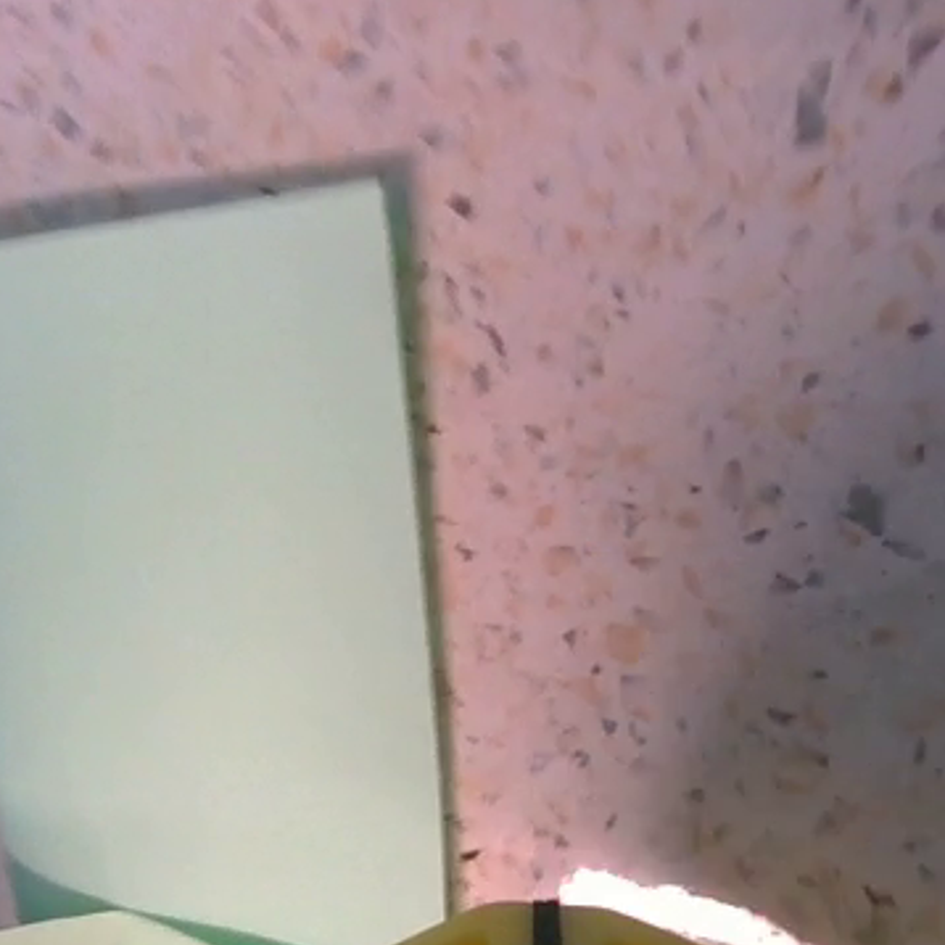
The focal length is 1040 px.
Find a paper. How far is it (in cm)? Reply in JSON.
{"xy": [154, 407], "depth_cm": 13.2}
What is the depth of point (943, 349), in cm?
7.9
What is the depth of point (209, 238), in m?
0.12
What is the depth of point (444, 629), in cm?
11.3
